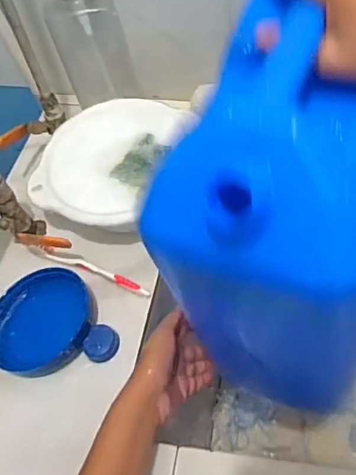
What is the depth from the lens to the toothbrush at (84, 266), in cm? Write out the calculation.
Opposite edges: (19, 240), (147, 290)
True span parallel to the image plane ~ 17.7 cm
Span in the image = sqrt((147 - 19)**2 + (290 - 240)**2) = 137 px
Focal length ~ 470 px
Depth = focal length * true span / span in the image = 470 * 17.7 / 137 = 60.7 cm
